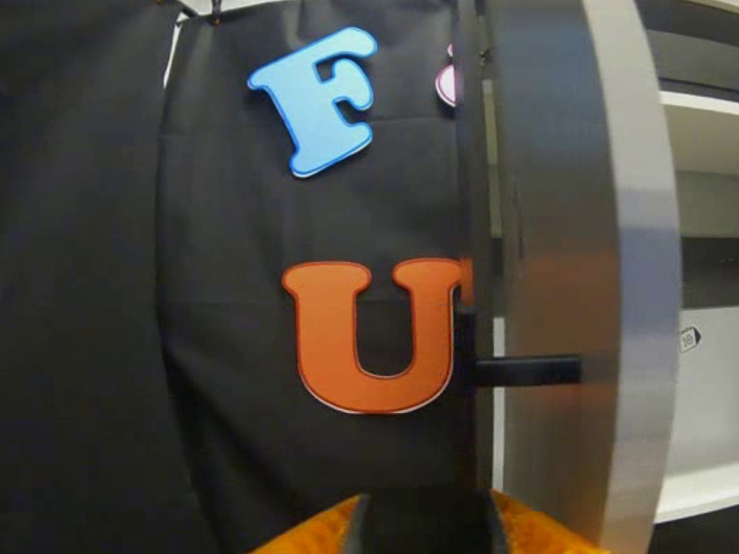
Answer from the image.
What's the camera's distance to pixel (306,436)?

0.748 m

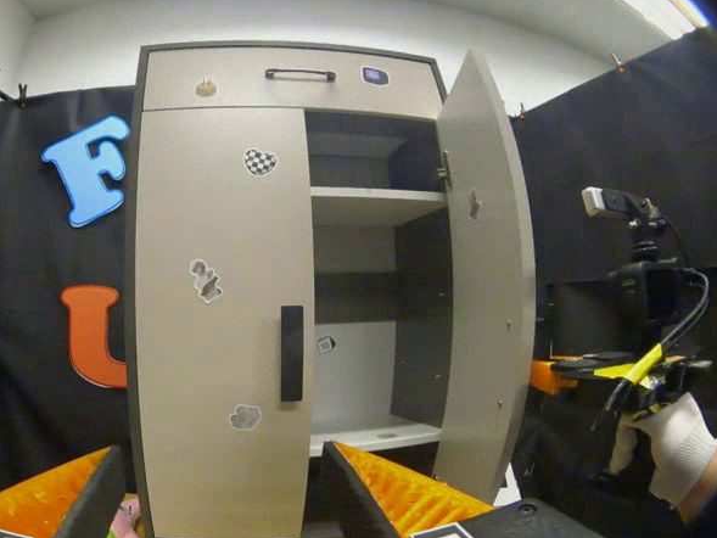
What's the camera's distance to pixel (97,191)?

0.803 m

